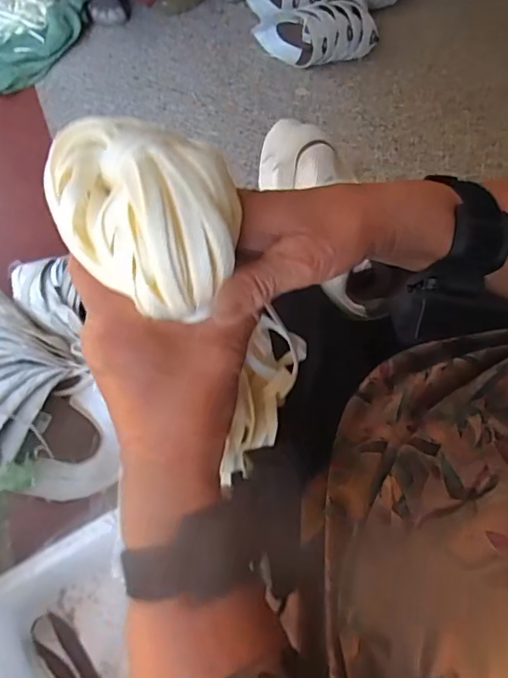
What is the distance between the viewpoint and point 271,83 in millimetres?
1307

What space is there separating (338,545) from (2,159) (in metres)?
1.162

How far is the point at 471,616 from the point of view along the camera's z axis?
0.207 metres

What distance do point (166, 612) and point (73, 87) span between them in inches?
52.63

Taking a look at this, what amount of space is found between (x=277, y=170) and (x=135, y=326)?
358mm

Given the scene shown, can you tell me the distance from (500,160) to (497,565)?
1.247m

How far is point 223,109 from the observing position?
123.7 cm

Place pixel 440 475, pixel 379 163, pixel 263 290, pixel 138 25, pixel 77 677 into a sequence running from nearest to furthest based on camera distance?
pixel 263 290, pixel 440 475, pixel 77 677, pixel 379 163, pixel 138 25

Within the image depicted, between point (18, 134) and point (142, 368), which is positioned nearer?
point (142, 368)

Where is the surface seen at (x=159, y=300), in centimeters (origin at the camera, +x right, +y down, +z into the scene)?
(-4.3, -2.0, 24.3)

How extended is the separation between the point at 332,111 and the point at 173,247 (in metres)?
1.200

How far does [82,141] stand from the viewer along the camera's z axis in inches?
8.86

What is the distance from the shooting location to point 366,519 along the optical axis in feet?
1.086

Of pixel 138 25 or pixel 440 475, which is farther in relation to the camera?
pixel 138 25

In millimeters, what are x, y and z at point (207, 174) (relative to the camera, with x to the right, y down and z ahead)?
(-21, -76, 229)

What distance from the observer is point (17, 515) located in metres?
0.825

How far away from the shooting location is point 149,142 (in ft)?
0.739

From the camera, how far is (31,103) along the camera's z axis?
1243 millimetres

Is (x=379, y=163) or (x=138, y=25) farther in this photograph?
(x=138, y=25)

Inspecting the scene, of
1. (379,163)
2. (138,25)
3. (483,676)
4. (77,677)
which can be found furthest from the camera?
(138,25)

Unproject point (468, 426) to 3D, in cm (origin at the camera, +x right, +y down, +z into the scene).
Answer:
(12.2, 4.7, 29.7)

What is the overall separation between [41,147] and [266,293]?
1133 mm

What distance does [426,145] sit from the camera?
1.221 meters
